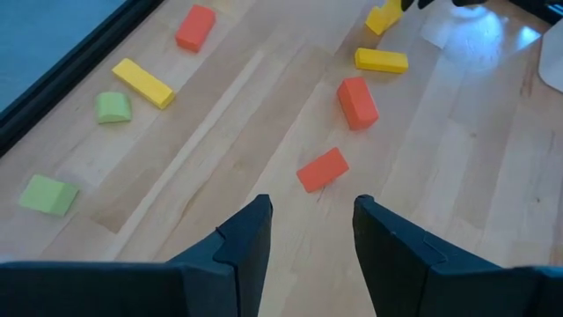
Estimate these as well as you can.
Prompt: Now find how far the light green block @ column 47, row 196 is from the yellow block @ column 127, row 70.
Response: ~16.1 cm

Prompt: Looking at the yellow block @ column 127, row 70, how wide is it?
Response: ~2.6 cm

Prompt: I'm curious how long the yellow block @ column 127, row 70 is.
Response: ~7.5 cm

